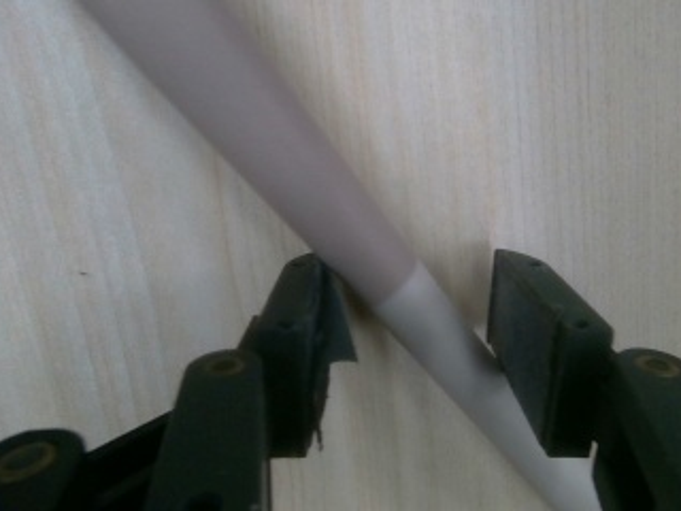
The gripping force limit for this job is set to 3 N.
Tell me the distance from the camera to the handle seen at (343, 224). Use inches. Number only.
3.6
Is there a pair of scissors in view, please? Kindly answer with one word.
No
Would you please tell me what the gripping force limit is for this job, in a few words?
3 N
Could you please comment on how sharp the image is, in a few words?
Rather soft and slightly blurry
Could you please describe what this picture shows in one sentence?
A smooth two-tone rod, part greyish-mauve and part pale grey, lies diagonally across a light wood-grain surface between the two black fingers of a gripper.
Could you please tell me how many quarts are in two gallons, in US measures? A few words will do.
Eight quarts
